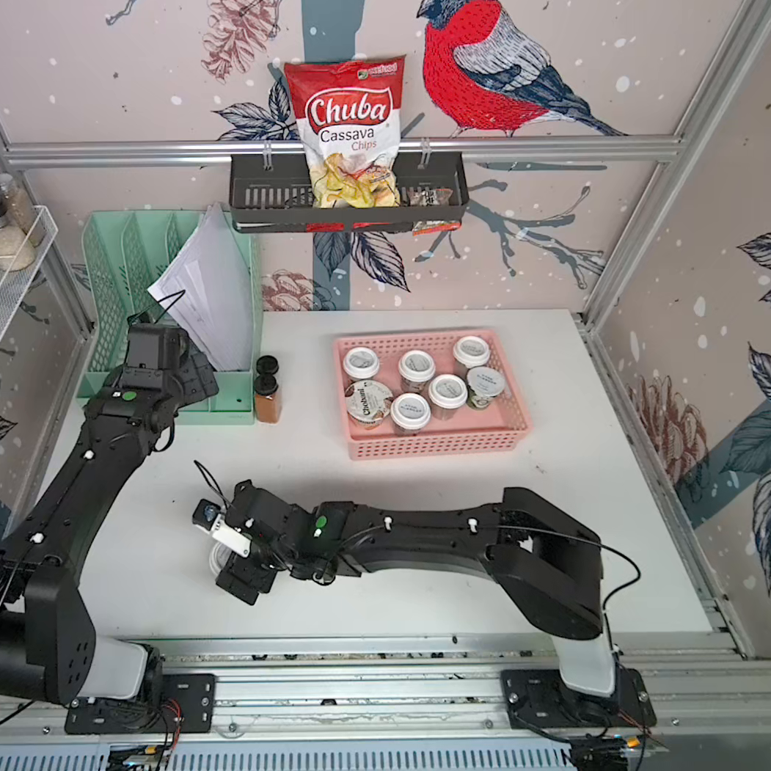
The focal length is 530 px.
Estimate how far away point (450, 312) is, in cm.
125.4
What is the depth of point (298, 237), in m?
1.142
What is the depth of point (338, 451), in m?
1.004
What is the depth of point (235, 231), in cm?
92.5
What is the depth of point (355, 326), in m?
1.237
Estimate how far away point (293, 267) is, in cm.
119.5
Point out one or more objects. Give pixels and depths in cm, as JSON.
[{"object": "brown foil-lid yogurt cup", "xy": [367, 403], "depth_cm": 101.7}, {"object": "green white-lid yogurt cup", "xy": [485, 383], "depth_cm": 103.4}, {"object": "red Chuba cassava chips bag", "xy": [351, 167], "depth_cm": 87.0}, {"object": "green plastic file organizer", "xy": [125, 254], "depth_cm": 102.7}, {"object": "white paper stack", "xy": [206, 283], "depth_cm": 97.2}, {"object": "orange spice jar black lid", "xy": [268, 398], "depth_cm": 100.0}]
